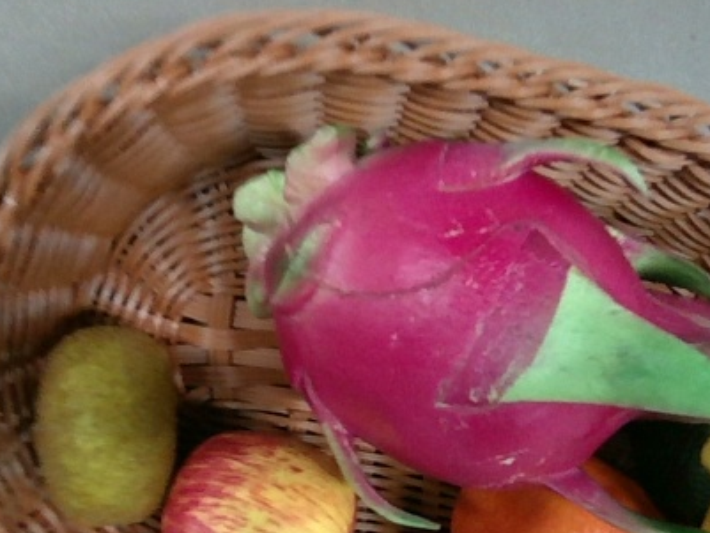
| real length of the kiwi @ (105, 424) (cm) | 6.4 |
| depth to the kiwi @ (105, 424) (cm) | 21.1 |
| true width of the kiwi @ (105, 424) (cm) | 4.5 |
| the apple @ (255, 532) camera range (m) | 0.217 |
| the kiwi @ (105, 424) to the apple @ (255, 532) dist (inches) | 2.3 |
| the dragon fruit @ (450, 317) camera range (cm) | 17.0 |
